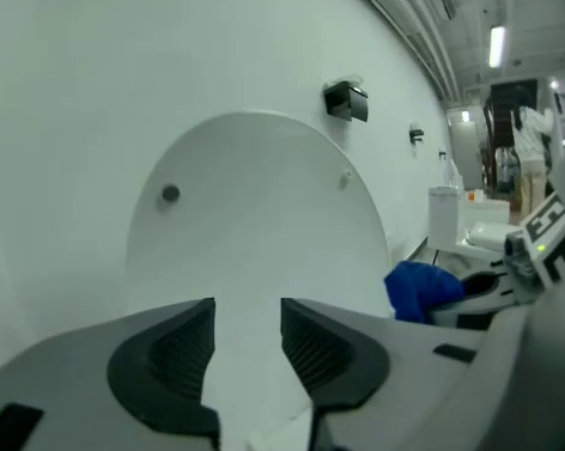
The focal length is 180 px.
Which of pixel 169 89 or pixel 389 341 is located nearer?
pixel 389 341

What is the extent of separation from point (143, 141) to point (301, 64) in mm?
616

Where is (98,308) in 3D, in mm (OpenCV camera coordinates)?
(-422, 212, 279)

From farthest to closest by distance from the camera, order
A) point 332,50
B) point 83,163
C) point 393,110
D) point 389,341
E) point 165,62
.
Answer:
point 393,110, point 332,50, point 165,62, point 83,163, point 389,341

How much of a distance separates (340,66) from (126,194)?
1.000 m

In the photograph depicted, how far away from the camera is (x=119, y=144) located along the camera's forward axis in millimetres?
270

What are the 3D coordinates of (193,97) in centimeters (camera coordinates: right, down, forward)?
(-21.1, -32.0, 34.8)

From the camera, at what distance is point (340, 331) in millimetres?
71

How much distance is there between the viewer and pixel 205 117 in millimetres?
377

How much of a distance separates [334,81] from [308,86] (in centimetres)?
12.0

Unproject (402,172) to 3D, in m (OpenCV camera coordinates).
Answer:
(0.849, -0.348, 1.152)

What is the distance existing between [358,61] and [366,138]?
0.469 meters

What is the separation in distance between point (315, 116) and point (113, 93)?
0.626 metres

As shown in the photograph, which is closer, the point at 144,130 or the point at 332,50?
the point at 144,130

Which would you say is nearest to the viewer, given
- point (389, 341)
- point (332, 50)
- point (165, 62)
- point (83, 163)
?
point (389, 341)

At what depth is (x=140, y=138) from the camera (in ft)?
0.973

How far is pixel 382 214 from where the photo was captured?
966mm

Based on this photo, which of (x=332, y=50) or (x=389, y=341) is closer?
(x=389, y=341)

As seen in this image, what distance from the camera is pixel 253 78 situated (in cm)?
43.4

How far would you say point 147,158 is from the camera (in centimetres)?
31.5

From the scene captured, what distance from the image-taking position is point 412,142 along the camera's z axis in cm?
130.5

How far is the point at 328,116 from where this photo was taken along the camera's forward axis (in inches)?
25.24
